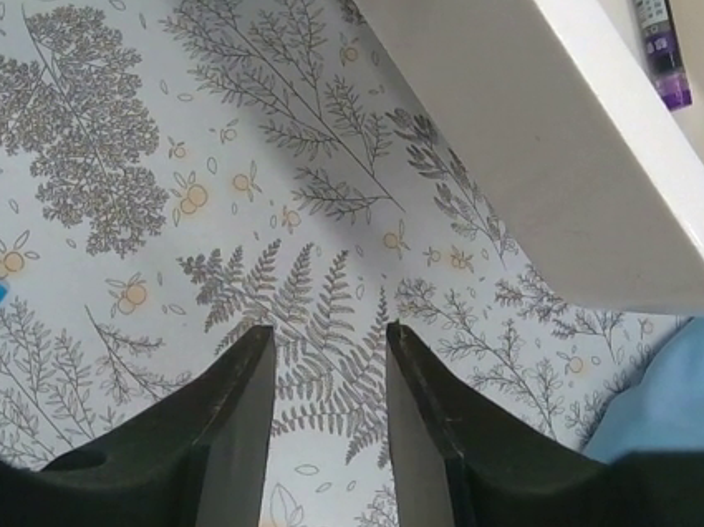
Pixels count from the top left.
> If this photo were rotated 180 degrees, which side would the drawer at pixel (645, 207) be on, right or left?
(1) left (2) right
1
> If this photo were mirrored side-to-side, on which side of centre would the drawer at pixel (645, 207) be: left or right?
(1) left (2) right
1
